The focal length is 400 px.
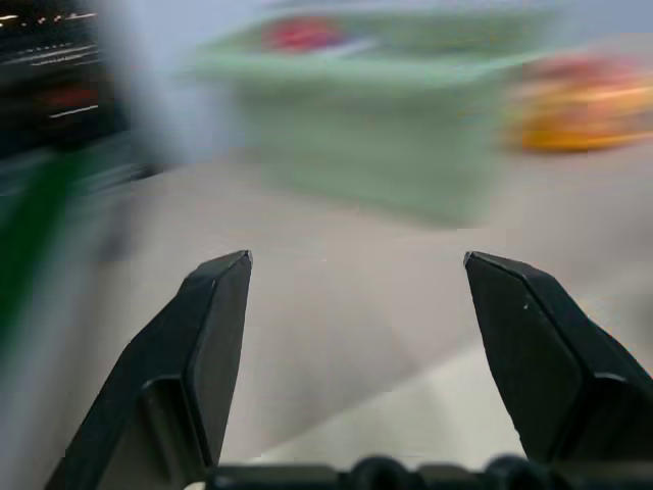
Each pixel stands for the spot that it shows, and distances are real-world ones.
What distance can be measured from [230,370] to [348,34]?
0.375m

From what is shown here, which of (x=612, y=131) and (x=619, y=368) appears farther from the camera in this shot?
(x=612, y=131)

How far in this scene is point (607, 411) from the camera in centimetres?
6.0

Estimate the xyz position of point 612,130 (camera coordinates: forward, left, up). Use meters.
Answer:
(0.372, -0.272, 0.109)

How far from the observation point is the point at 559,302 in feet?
0.230

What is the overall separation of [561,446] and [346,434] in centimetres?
16.9

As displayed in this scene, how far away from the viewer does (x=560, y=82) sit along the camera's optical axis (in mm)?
410

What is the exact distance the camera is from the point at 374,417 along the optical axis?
0.222m

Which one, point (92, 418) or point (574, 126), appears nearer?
point (92, 418)

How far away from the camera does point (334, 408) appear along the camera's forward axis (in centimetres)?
22.9

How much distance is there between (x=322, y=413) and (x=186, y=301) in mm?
181

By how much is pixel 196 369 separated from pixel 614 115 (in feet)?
1.486

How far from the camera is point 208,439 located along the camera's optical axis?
6.5 cm

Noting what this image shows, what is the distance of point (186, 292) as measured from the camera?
73 millimetres

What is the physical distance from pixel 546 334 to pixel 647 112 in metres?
0.438

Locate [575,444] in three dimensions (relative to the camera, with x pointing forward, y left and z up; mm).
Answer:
(65, -41, -33)

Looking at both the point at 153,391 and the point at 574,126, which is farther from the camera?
the point at 574,126

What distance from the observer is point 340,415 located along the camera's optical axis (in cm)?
22.6

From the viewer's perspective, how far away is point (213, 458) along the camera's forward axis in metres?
0.067

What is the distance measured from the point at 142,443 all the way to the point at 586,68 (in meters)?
0.505

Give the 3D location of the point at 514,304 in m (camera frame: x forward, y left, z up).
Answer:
(0.077, -0.037, -0.011)
